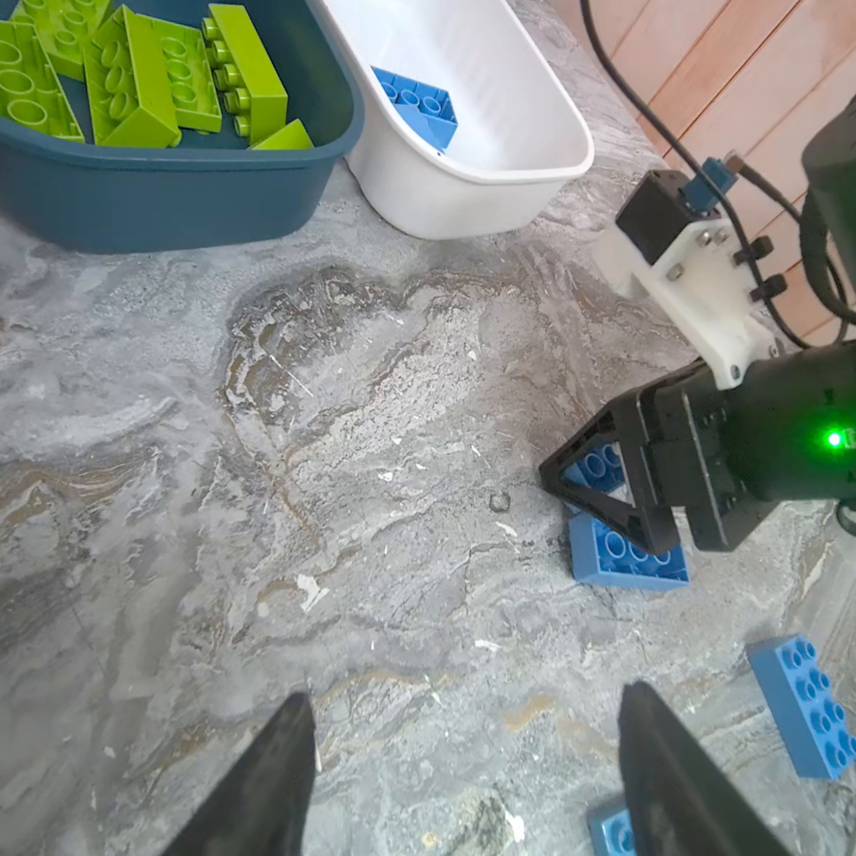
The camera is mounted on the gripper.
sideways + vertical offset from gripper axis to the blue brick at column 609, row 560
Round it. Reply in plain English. The sideways and vertical offset from the gripper's axis to the blue brick at column 609, row 560 is 7 cm right and 10 cm down.
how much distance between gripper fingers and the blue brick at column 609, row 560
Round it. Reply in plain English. roughly 19 cm
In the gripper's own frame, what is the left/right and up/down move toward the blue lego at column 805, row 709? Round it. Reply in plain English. Move the gripper 19 cm right and 18 cm down.
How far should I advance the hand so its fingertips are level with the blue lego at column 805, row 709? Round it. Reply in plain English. Still 13 cm.
